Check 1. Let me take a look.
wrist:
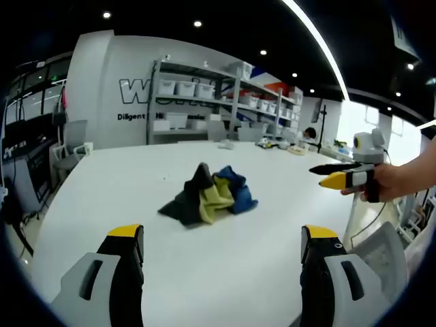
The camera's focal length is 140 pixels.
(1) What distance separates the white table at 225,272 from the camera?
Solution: 0.7 ft.
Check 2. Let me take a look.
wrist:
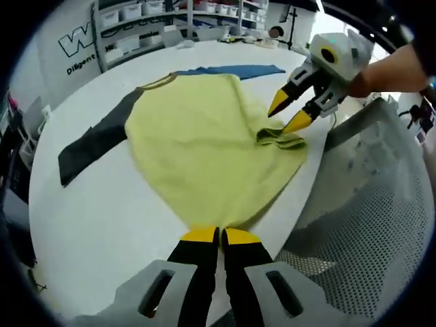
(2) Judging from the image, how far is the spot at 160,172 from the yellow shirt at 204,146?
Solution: 0.2 ft.
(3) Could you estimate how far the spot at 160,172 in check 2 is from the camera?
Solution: 0.6 ft.
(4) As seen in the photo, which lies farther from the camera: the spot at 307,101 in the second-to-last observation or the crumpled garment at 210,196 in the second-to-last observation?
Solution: The spot at 307,101 in the second-to-last observation.
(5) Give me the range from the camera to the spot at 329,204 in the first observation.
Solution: 1.5 ft.
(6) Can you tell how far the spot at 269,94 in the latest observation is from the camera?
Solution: 1.1 ft.
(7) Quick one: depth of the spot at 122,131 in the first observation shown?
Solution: 6.9 ft.
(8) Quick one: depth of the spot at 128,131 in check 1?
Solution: 7.1 ft.
